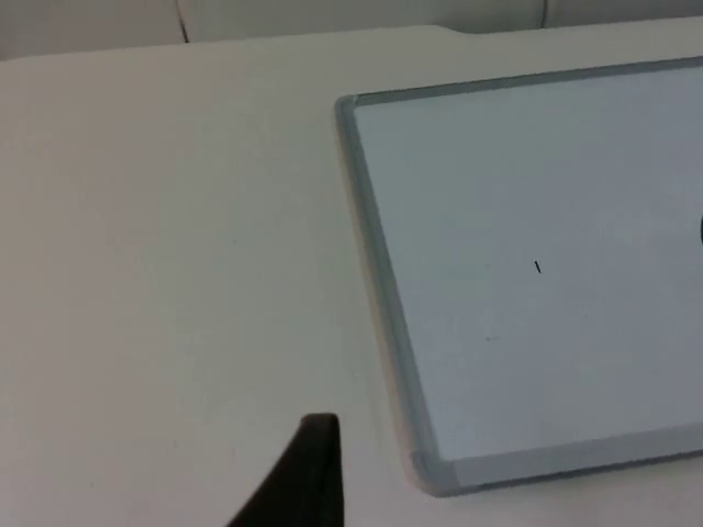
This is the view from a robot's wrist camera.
| nearer of the spot at <216, 486> and the whiteboard at <549, 198> | the spot at <216, 486> |
| the bare bench at <166, 243>/the spot at <308, 444> farther from lens | the bare bench at <166, 243> |
| the spot at <568, 488> distance to camera | 15 inches |
| viewer distance to the spot at <545, 175> | 22 inches |
| 3D dist the spot at <308, 444> to the spot at <667, 113> | 24 inches |
| measured depth of the spot at <334, 249> | 20 inches |
| est. distance the bare bench at <166, 243> to the whiteboard at <549, 198> | 12 inches |
| 3D dist the spot at <216, 486> to the spot at <568, 488> | 8 inches |
